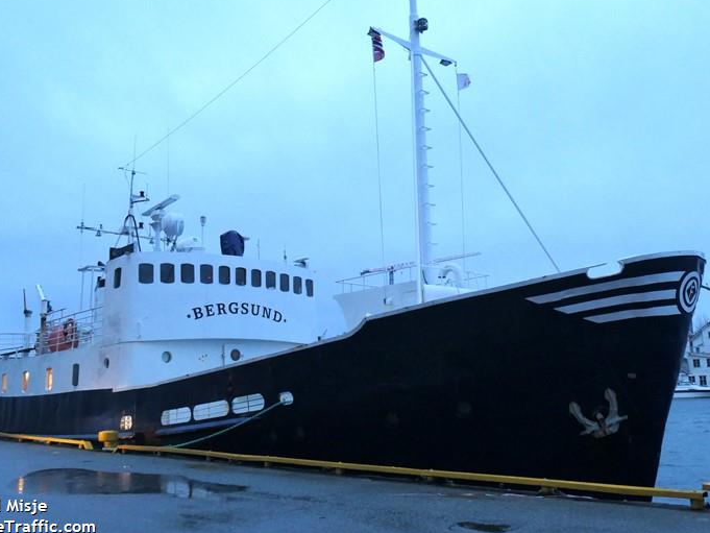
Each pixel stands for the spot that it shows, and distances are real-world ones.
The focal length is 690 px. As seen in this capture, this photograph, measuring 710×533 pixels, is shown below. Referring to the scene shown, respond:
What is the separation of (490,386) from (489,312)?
101 centimetres

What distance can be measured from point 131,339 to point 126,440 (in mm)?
2211

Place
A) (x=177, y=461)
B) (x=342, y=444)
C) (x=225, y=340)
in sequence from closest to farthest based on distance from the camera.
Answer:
1. (x=342, y=444)
2. (x=177, y=461)
3. (x=225, y=340)

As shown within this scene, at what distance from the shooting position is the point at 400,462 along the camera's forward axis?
1039 centimetres

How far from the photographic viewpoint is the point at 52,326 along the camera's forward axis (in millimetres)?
21858

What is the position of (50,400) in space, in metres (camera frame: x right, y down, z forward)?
(-8.22, 3.60, 18.75)

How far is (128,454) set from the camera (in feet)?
48.2

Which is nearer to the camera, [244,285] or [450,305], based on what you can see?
[450,305]

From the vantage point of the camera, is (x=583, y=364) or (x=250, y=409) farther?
(x=250, y=409)

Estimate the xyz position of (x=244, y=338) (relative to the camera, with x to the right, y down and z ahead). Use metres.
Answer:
(-2.61, 1.70, 16.36)

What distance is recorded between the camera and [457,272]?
606 inches

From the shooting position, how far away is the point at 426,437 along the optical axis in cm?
1005

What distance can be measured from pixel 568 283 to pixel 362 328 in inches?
125

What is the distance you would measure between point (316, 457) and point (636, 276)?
593 centimetres

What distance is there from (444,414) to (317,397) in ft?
7.71

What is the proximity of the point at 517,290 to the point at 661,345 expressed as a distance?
1.91 metres

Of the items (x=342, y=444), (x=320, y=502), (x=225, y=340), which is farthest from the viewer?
(x=225, y=340)

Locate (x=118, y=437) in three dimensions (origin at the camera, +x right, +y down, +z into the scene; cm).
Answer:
(-523, 378, 1534)

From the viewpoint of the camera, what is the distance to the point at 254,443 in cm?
1264

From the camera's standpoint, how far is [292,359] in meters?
11.5

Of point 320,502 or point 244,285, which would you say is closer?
point 320,502

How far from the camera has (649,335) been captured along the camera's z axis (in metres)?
8.69

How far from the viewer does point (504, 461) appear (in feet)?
31.2
